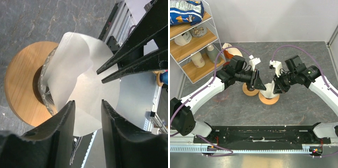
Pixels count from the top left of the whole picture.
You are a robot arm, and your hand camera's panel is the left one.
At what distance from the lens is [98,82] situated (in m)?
0.187

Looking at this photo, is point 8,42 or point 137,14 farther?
point 137,14

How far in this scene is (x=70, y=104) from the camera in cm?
12.9

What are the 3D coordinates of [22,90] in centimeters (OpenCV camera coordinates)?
(-7.3, 0.8, 18.2)

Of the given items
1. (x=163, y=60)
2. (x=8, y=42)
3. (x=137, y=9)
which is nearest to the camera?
(x=163, y=60)

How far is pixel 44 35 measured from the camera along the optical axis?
37.1 centimetres

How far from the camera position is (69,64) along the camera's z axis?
0.149m

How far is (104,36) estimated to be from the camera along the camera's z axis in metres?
0.547

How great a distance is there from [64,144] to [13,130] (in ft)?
0.919

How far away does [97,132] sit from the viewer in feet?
1.635

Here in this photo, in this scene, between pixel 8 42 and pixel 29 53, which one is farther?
pixel 8 42

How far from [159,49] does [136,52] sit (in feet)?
0.100

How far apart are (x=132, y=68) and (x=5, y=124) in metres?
0.274

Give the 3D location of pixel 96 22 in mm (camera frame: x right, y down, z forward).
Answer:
(42, -211, 513)

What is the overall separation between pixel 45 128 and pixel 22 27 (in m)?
0.313

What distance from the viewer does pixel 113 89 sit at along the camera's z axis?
0.197 metres

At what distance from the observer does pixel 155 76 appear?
0.878 metres
